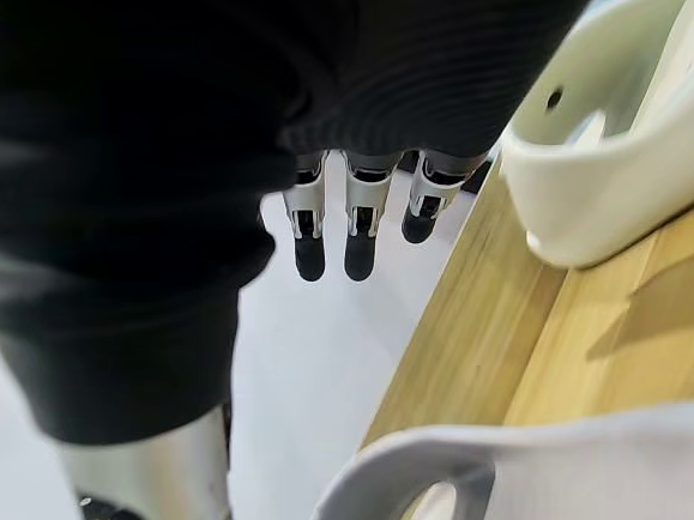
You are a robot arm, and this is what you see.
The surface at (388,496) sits 17 cm from the camera.
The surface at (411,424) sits 25 cm from the camera.
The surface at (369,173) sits 11 cm from the camera.
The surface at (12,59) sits 3 cm from the camera.
